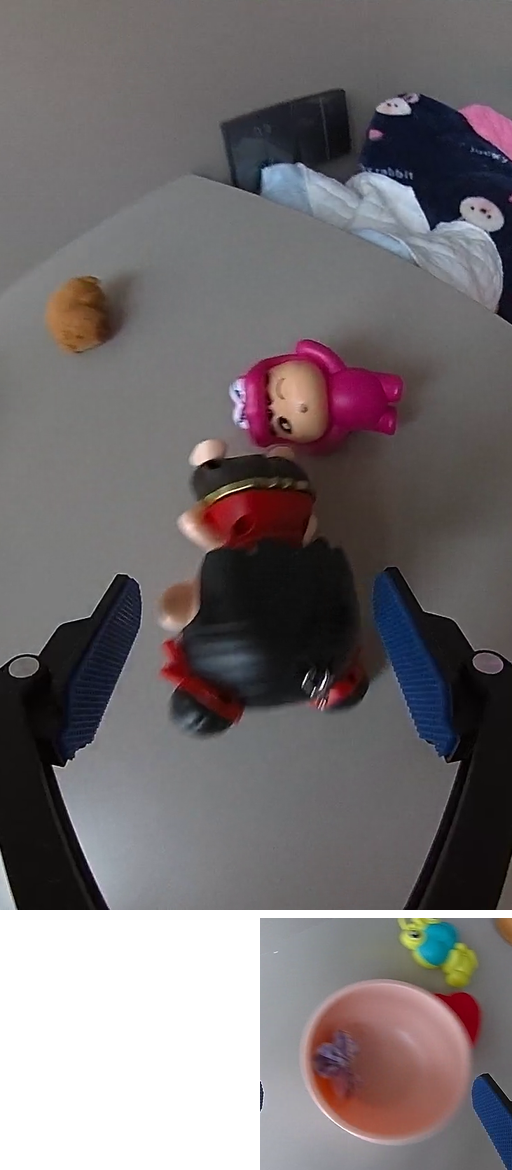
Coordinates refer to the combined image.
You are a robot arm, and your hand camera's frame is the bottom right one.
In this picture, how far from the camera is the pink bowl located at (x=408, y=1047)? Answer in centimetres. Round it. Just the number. 16
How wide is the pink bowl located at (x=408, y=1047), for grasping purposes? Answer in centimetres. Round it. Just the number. 9
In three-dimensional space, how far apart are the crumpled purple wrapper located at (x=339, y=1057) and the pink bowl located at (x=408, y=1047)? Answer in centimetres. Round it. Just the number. 5
